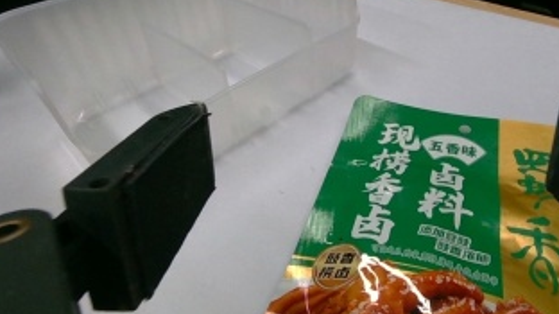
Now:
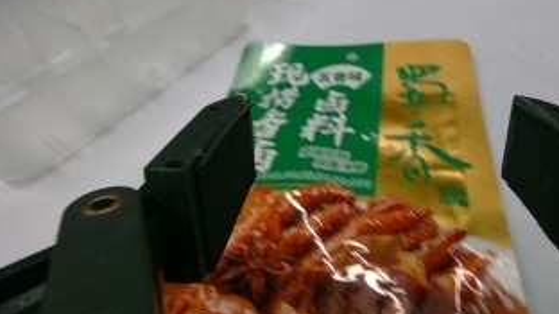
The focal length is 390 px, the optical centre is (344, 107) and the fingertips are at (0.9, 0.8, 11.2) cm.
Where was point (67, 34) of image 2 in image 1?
[183, 56]
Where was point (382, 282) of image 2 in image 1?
out of view
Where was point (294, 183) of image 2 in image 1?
[416, 265]
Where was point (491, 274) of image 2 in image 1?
out of view
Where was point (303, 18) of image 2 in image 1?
[407, 75]
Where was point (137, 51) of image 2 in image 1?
[257, 89]
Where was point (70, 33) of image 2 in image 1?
[187, 54]
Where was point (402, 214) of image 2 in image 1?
out of view
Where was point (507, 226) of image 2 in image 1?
out of view
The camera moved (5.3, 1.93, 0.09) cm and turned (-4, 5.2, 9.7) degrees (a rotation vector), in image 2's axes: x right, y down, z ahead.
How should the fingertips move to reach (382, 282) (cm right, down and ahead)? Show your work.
In image 1: out of view, so can't triangulate
Depth by eye: about 15.3 cm
Right of the camera = (x - centre x) * depth / focal length = (382 - 344) * 15.3 / 390 = 1.5 cm
Down from the camera = (y - centre y) * depth / focal length = (282 - 107) * 15.3 / 390 = 6.9 cm
From the fingertips = (right, down, depth) - fingertips = (1.5, 6.9, 15.3) - (0.9, 0.8, 11.2) = (0.6, 6.1, 4.1) cm
Is that point where the fingertips would close? no
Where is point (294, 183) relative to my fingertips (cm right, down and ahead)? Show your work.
In image 1: (416, 265)
Lens distortion: small
With the camera's turn undone = (416, 265) rotated by (4, -5.2, -9.7) degrees = (401, 221)
Disparity in x = 401 - 294 = 107 px
Pixels from centre = 401 - 344 = 57 px
Depth = (focal length * move right - pixels from centre * move ahead) / disparity = (390 * 5.3 - 57 * 0.09) / 107 = (2067 - 5.13) / 107 = 2061.87 / 107 = 19.3 cm
Right of the camera = (x - centre x) * depth / focal length = (294 - 344) * 19.3 / 390 = -2.5 cm
Down from the camera = (y - centre y) * depth / focal length = (183 - 107) * 19.3 / 390 = 3.8 cm
From the fingertips = (right, down, depth) - fingertips = (-2.5, 3.8, 19.3) - (0.9, 0.8, 11.2) = (-3.4, 3.0, 8.1) cm
Is that point where the fingertips would close? no
